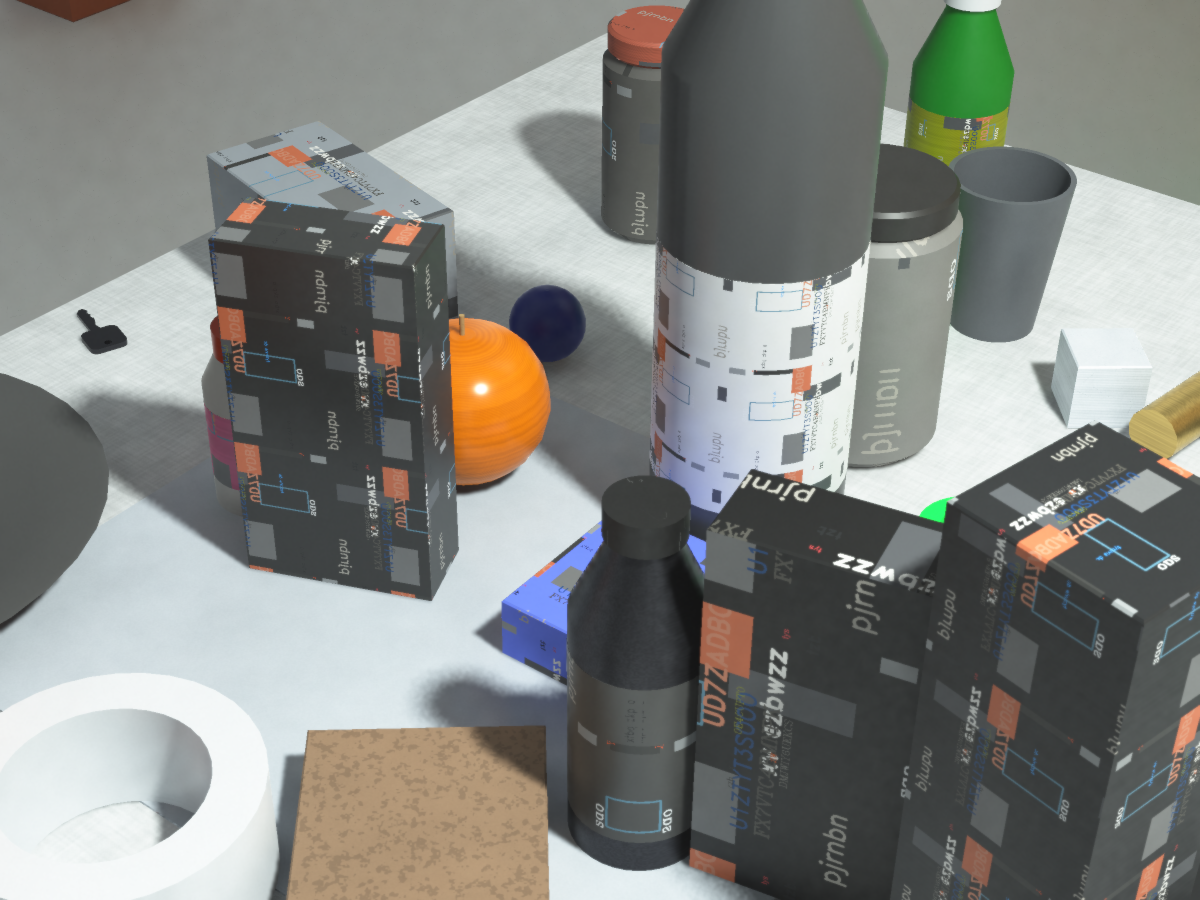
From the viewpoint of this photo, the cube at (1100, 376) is 92.4 cm away.
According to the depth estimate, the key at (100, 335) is 100.0 cm from the camera.
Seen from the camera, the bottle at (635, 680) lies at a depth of 64.7 cm.
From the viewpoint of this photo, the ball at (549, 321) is 96.1 cm away.
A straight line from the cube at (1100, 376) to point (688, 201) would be 28.4 cm long.
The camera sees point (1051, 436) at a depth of 93.7 cm.
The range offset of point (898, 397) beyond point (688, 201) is 14.4 cm.
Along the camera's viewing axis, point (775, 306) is 75.2 cm out.
